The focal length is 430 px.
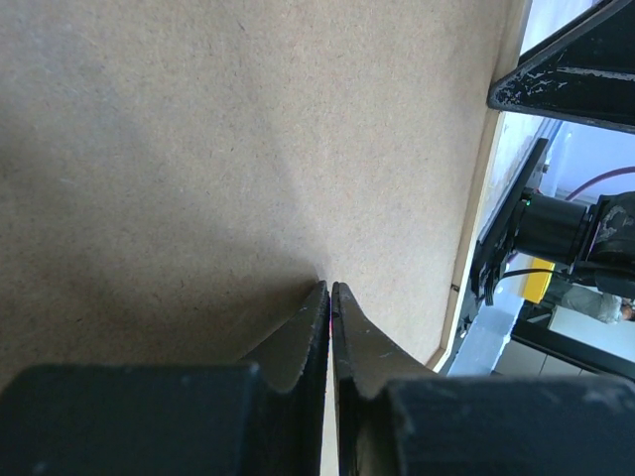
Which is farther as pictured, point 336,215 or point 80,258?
point 336,215

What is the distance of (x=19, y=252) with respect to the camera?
0.070 metres

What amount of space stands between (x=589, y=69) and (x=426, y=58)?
4.10 inches

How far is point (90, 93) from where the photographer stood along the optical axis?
0.071m

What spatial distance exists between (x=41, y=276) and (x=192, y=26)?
0.053 m

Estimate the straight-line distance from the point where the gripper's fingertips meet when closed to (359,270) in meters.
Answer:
0.027

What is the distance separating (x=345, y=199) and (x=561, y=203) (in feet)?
1.125

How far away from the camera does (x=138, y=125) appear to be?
0.079 metres

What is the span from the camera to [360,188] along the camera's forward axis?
0.499 feet

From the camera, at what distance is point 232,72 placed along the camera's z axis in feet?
0.303

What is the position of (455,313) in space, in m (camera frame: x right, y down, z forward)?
(0.100, 0.055, 0.308)

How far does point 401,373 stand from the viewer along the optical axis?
0.078 metres

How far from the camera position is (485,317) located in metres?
0.511

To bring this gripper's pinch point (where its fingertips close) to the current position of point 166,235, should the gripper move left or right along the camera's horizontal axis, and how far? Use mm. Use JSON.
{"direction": "left", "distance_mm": 36}

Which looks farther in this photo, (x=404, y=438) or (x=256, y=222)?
(x=256, y=222)

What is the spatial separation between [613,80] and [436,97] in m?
0.098

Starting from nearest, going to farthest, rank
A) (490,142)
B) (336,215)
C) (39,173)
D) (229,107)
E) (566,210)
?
1. (39,173)
2. (229,107)
3. (336,215)
4. (490,142)
5. (566,210)

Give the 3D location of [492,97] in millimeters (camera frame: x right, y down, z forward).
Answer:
(97, -78, 235)

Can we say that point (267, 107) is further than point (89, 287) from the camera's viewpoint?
Yes

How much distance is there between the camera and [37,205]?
70mm

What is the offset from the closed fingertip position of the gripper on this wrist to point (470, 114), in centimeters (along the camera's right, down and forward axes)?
(7.7, -8.4, 7.4)

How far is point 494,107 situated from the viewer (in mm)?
237

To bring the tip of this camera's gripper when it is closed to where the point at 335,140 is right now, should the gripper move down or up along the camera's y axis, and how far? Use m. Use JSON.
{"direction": "up", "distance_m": 0.049}

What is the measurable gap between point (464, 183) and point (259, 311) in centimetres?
17.3

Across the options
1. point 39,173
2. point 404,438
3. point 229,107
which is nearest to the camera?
point 404,438

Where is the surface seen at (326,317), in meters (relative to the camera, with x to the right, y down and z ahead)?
(0.002, 0.020, 0.108)

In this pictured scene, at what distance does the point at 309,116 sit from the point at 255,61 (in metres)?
0.025
